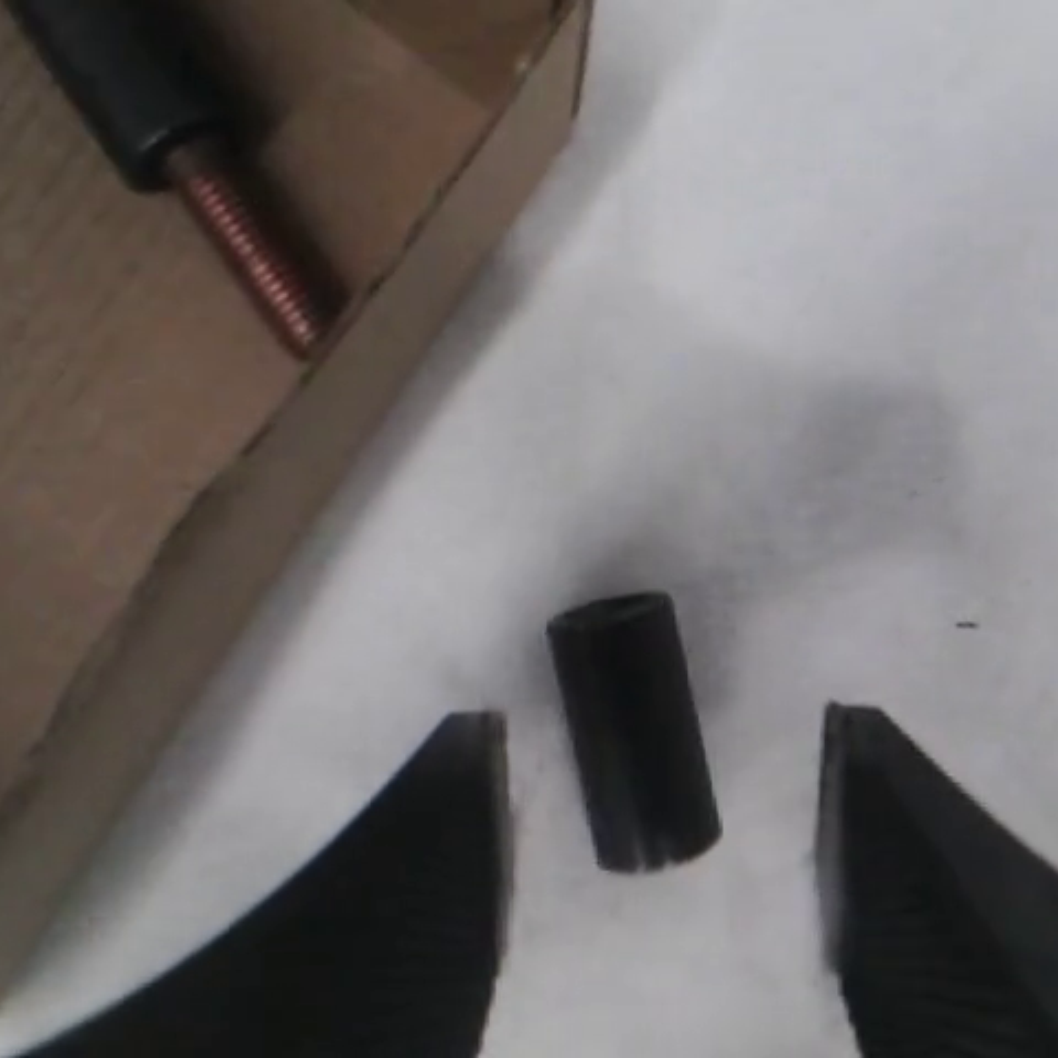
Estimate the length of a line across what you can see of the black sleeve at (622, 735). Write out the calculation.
True span ≈ 1.7 cm
Edges: (574, 746), (697, 719)
Apparent span = √((697 - 574)² + (746 - 719)²) = 126 px
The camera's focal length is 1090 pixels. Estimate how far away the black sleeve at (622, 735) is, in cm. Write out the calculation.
Depth = focal length × true span / apparent span = 1090 × 1.7 / 126 = 14.7 cm
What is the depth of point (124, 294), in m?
0.148
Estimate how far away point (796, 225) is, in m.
0.160
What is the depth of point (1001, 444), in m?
0.164
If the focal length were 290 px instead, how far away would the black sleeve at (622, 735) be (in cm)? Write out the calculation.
Depth = focal length × true span / apparent span = 290 × 1.7 / 126 = 3.9 cm
